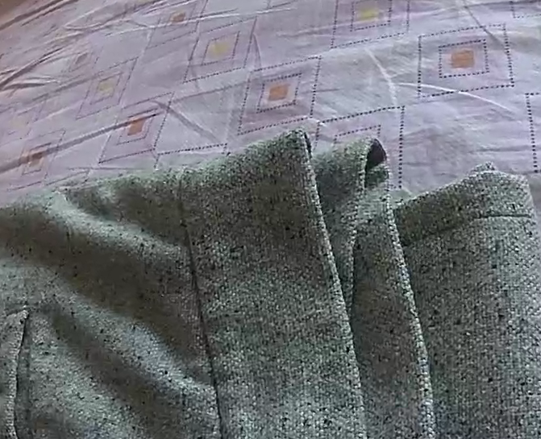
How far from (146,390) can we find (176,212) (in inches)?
2.18

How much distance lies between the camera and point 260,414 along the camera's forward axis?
132 mm

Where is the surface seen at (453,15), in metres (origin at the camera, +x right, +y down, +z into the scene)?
(0.073, -0.089, 0.238)

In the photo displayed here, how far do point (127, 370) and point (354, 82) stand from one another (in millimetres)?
148

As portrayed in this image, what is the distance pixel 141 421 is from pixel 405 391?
0.066 metres

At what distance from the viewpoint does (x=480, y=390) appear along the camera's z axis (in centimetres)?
13.2

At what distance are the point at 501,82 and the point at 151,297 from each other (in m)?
0.141

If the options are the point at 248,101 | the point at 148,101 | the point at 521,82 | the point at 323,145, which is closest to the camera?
the point at 521,82

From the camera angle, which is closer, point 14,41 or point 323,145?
point 323,145

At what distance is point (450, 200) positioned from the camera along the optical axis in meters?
0.157

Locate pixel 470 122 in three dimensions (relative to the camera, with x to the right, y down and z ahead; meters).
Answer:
(0.068, -0.035, 0.199)

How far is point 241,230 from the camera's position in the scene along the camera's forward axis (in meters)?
0.166

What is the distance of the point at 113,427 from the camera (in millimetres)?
144

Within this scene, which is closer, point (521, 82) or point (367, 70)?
point (521, 82)

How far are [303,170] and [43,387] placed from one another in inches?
3.75

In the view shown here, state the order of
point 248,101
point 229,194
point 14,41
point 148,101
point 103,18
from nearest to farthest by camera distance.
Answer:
point 229,194 < point 248,101 < point 148,101 < point 103,18 < point 14,41

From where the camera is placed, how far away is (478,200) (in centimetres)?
15.4

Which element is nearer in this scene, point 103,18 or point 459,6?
point 459,6

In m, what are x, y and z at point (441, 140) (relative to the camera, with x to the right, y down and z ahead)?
(0.057, -0.028, 0.200)

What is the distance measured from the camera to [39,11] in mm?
523

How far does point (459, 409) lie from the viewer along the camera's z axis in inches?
5.22

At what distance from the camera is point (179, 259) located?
17.2 centimetres

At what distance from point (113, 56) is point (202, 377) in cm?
27.6
